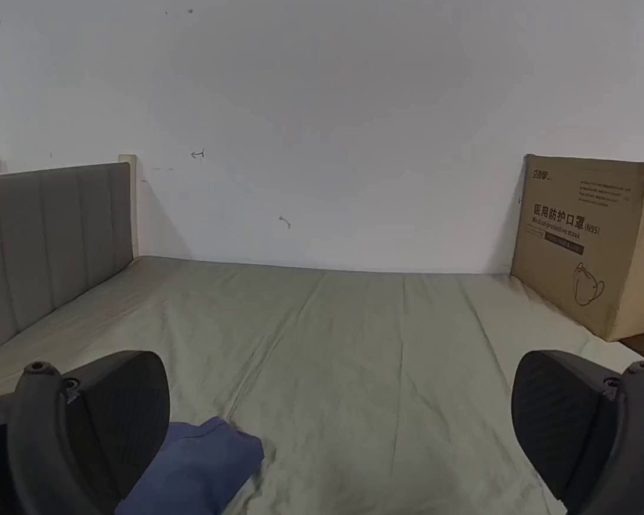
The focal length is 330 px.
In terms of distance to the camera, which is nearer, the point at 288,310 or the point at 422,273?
the point at 288,310

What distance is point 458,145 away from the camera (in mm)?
1092

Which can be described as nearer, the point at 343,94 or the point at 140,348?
the point at 140,348

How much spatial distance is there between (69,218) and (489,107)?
55.94 inches

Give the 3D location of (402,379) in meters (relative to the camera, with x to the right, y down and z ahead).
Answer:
(0.154, 0.243, 0.625)

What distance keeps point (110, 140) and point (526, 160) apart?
1630mm

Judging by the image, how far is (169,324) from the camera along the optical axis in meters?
0.75

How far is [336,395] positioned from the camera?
0.57m

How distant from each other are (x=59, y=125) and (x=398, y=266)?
1505 millimetres

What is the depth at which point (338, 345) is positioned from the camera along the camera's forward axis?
2.420 feet

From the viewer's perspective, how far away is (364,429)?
49.5cm

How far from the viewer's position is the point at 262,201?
45.50 inches

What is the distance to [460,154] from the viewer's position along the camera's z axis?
110.3 cm

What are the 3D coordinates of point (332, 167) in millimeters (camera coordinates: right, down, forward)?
(36, -310, 1119)

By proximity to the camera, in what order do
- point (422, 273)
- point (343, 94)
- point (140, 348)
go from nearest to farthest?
point (140, 348), point (343, 94), point (422, 273)

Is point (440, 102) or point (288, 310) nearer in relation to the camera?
point (288, 310)

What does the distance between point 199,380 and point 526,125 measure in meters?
1.34

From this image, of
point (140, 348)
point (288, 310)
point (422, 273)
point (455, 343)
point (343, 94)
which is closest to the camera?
point (140, 348)

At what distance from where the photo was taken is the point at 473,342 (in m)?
0.75

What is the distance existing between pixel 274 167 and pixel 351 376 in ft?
2.51

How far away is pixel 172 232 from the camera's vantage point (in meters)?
1.19

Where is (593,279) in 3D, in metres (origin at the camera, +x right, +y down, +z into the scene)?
(0.791, 0.100, 0.773)

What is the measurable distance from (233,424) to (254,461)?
0.278 feet
